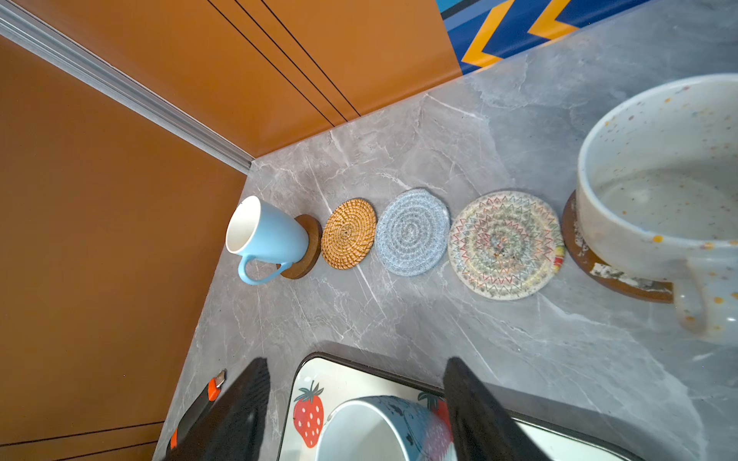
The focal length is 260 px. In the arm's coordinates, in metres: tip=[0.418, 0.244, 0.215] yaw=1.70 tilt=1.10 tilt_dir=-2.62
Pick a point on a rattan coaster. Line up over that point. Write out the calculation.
Rattan coaster: at (349, 229)
Where the gripper would land: (489, 371)
Error right in the image: about -0.157 m
Error up in the image: about 0.182 m
Image right, in the arm's axes = (cos(yaw), sin(yaw)) = (cos(1.70), sin(1.70)) = (-0.129, 0.992)
Image up, in the arm's axes = (-sin(yaw), cos(yaw)) = (-0.992, -0.129)
Move = error right * image right + error up * image up = -0.157 * (-0.129, 0.992) + 0.182 * (-0.992, -0.129) = (-0.160, -0.179) m
Target = tip + move = (0.418, 0.244) + (-0.160, -0.179) = (0.258, 0.065) m
Length of the move = sqrt((-0.160)^2 + (-0.179)^2) = 0.240 m
Already lined up (within 0.02 m)? 0.240 >= 0.02, so no
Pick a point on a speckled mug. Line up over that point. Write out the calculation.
Speckled mug: at (657, 170)
Where the gripper would land: (489, 371)
Error right in the image: about 0.154 m
Error up in the image: about 0.123 m
Image right, in the arm's axes = (cos(yaw), sin(yaw)) = (cos(1.70), sin(1.70)) = (-0.129, 0.992)
Image up, in the arm's axes = (-sin(yaw), cos(yaw)) = (-0.992, -0.129)
Move = error right * image right + error up * image up = 0.154 * (-0.129, 0.992) + 0.123 * (-0.992, -0.129) = (-0.142, 0.137) m
Target = tip + move = (0.418, 0.244) + (-0.142, 0.137) = (0.276, 0.381) m
Length of the move = sqrt((-0.142)^2 + 0.137^2) = 0.197 m
Already lined up (within 0.02 m)? 0.197 >= 0.02, so no
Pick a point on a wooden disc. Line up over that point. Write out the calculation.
Wooden disc: at (647, 290)
Where the gripper would land: (489, 371)
Error right in the image: about 0.121 m
Error up in the image: about 0.047 m
Image right, in the arm's axes = (cos(yaw), sin(yaw)) = (cos(1.70), sin(1.70)) = (-0.129, 0.992)
Image up, in the arm's axes = (-sin(yaw), cos(yaw)) = (-0.992, -0.129)
Move = error right * image right + error up * image up = 0.121 * (-0.129, 0.992) + 0.047 * (-0.992, -0.129) = (-0.062, 0.114) m
Target = tip + move = (0.418, 0.244) + (-0.062, 0.114) = (0.356, 0.358) m
Length of the move = sqrt((-0.062)^2 + 0.114^2) = 0.130 m
Already lined up (within 0.02 m)? 0.130 >= 0.02, so no
